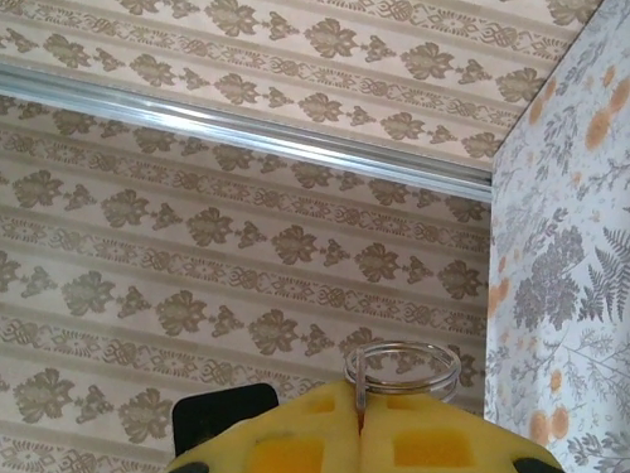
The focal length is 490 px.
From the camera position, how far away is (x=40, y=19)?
29.46 inches

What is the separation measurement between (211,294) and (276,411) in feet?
2.228

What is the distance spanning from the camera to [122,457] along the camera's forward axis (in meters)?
0.645

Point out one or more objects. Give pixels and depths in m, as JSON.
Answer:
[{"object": "key", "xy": [359, 387], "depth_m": 0.083}]

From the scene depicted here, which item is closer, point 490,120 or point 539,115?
point 539,115

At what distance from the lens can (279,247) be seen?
781mm

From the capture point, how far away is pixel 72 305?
2.364ft

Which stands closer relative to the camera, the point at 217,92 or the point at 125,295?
the point at 125,295

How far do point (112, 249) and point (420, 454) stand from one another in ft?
2.485

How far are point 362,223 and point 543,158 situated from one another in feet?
1.025

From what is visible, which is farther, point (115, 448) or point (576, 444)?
point (115, 448)

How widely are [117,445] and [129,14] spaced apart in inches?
22.82

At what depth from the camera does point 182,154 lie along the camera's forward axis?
838 mm

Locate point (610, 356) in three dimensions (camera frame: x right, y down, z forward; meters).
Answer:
(0.239, 0.097, 0.381)

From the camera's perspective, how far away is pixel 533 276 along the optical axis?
0.551 m

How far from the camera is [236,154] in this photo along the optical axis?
2.772 feet

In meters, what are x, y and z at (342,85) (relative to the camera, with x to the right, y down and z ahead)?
(0.041, -0.227, 0.732)

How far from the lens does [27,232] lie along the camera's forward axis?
2.505ft
